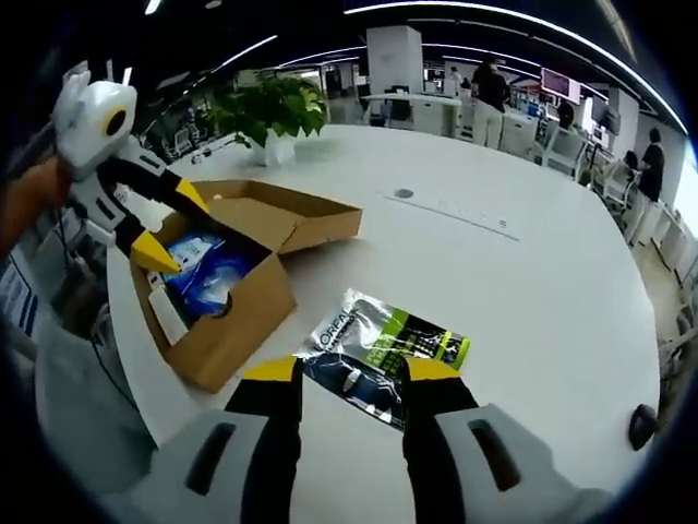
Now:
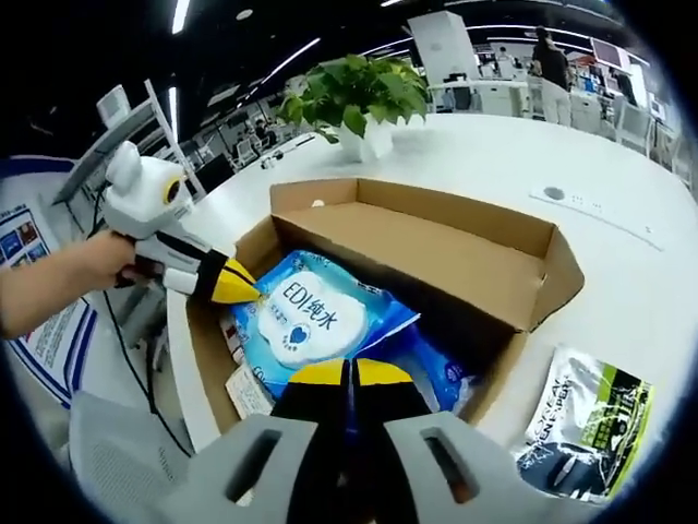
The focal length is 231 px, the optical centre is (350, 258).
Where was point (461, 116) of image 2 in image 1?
[368, 129]
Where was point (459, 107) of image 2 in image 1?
[395, 117]
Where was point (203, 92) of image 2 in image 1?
[154, 75]
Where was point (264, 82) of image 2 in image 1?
[213, 72]
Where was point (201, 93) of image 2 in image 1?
[152, 76]
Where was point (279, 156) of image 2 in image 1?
[208, 153]
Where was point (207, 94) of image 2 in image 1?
[158, 78]
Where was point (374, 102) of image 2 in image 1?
[279, 118]
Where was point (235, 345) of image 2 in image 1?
[155, 286]
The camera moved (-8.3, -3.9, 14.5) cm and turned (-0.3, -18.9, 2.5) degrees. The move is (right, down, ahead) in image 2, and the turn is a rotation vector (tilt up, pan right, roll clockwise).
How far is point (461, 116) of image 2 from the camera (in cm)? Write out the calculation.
Match in image 1: (368, 129)
Lens distortion: too large to triangulate
Depth ≈ 69.7 cm
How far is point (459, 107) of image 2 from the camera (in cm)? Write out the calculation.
Match in image 1: (395, 117)
Lens distortion: too large to triangulate
Depth ≈ 321.8 cm
